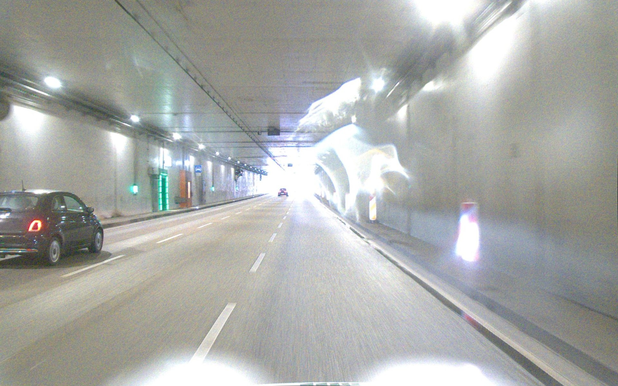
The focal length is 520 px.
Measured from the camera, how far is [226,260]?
11569mm

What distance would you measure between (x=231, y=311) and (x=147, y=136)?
84.4ft

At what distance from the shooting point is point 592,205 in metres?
6.30

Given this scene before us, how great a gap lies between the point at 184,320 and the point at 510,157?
5.86 metres

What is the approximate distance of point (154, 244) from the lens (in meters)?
14.6

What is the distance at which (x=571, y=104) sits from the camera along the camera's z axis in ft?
22.2

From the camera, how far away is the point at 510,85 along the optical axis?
8.69 meters

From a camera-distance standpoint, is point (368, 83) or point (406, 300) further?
point (368, 83)

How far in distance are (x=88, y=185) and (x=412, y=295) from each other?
58.8 ft

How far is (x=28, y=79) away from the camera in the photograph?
17.2m

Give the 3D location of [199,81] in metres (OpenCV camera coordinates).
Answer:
(-3.96, -3.56, 17.95)

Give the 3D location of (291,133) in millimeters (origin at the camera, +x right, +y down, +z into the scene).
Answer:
(-1552, -3681, 35505)

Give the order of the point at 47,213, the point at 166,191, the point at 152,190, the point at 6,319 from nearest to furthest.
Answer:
the point at 6,319 → the point at 47,213 → the point at 152,190 → the point at 166,191

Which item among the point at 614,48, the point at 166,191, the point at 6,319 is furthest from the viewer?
the point at 166,191

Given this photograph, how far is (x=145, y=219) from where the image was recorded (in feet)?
83.4

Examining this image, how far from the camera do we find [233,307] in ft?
22.7

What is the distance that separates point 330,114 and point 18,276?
18627 millimetres

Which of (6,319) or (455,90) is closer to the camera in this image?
(6,319)

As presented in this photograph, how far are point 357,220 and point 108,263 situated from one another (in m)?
14.8

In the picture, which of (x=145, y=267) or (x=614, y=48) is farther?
(x=145, y=267)

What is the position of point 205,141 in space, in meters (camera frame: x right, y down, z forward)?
(-8.43, -3.63, 40.49)

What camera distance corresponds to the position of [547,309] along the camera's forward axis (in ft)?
20.1

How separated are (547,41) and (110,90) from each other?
16519 mm
